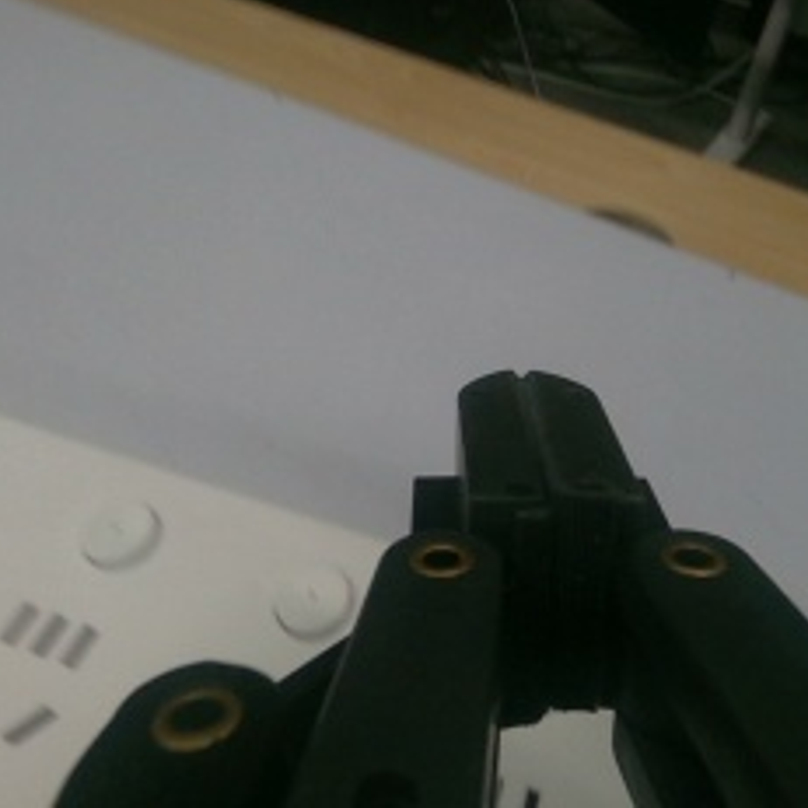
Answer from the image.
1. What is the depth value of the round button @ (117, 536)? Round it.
14 centimetres
